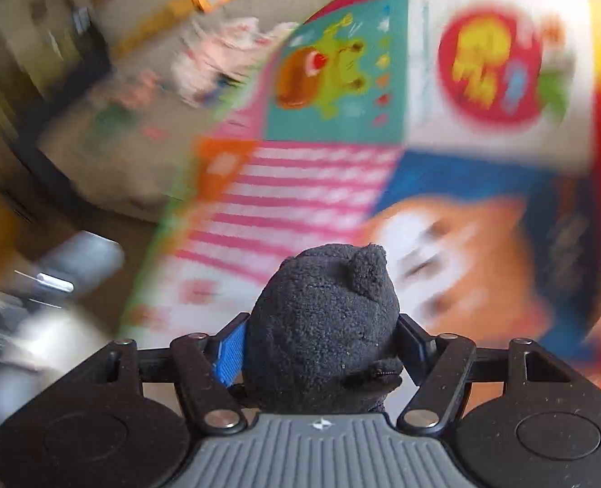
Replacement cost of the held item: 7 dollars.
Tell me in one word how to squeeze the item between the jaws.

Gently

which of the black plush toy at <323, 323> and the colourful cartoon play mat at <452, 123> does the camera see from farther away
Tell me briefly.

The more distant is the colourful cartoon play mat.

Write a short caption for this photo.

A robot gripper holds a dark, fuzzy object above a colourful cartoon mat.

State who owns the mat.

Can't tell from the photo.

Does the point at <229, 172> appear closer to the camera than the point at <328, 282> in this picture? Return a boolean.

false

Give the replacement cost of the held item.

The replacement cost of the held item is 7 dollars.

